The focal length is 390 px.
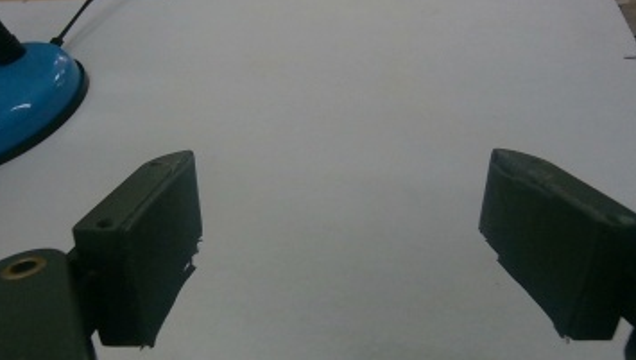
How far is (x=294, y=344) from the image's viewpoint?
0.505 ft

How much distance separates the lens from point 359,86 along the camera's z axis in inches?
10.11

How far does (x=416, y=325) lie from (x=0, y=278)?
134 millimetres

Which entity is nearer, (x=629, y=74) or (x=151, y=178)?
(x=151, y=178)

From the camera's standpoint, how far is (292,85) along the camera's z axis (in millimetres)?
268

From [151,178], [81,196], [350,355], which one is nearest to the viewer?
[151,178]

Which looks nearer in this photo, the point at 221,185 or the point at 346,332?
the point at 346,332

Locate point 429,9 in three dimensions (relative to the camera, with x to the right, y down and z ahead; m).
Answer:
(0.088, -0.135, 0.308)

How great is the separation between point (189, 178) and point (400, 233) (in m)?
0.115

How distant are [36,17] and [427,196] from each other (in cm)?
47.6

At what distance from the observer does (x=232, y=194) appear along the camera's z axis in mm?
210

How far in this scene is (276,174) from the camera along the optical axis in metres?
0.215

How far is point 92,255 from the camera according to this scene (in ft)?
0.222

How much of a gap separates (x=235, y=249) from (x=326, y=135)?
87 mm

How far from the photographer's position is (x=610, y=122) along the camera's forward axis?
8.16 inches

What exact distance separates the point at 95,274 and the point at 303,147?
0.165 meters

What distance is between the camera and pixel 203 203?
0.681 ft

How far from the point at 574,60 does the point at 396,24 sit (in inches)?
4.86

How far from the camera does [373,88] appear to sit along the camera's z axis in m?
0.253

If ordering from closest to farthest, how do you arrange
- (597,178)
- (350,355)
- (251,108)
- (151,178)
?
(151,178) → (350,355) → (597,178) → (251,108)

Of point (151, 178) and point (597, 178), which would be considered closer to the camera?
point (151, 178)

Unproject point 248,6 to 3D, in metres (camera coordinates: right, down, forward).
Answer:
(-0.065, -0.162, 0.359)

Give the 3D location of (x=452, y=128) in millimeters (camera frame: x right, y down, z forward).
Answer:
(76, -29, 220)
